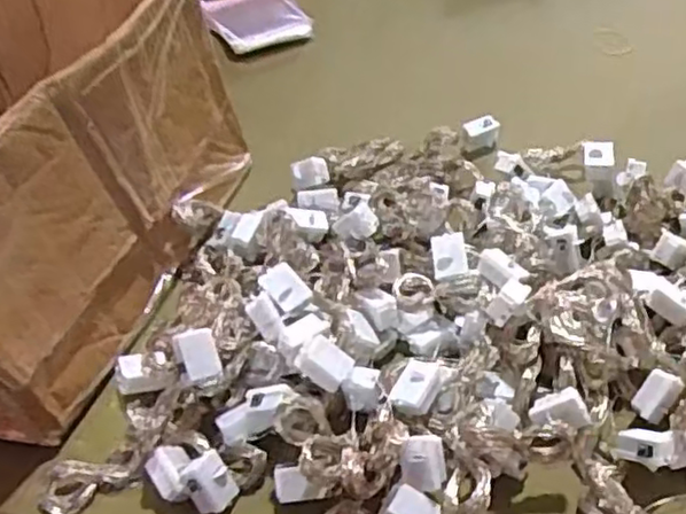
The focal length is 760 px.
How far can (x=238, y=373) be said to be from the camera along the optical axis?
0.424 meters

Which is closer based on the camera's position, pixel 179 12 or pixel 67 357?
pixel 67 357

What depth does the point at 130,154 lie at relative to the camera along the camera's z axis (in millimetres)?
486

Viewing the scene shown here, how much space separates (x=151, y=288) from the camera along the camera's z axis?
0.511 m

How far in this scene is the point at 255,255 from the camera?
51.6cm

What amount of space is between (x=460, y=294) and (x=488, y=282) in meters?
0.019

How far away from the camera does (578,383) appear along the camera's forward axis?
38.8 centimetres

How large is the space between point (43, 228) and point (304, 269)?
14.0 cm

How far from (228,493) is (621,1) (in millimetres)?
621

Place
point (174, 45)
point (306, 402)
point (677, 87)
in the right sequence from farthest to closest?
point (677, 87) > point (174, 45) > point (306, 402)

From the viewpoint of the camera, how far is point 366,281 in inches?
17.32

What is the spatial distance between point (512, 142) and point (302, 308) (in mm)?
239

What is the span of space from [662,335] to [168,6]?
1.177 feet

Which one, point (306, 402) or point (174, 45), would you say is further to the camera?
point (174, 45)

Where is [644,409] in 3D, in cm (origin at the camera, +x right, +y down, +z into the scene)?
(15.8, 8.0, 37.1)

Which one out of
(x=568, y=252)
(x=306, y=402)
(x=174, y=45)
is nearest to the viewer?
(x=306, y=402)

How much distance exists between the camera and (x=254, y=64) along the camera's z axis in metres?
0.749

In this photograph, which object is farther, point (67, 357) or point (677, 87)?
point (677, 87)

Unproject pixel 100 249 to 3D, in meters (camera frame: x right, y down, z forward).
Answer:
(-0.134, -0.001, 0.467)

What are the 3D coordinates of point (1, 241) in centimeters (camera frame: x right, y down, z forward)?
(-16.3, -0.4, 41.0)

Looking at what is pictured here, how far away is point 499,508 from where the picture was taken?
1.188 feet

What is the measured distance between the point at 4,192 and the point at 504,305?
0.843 feet

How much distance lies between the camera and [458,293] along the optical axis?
43.5 centimetres
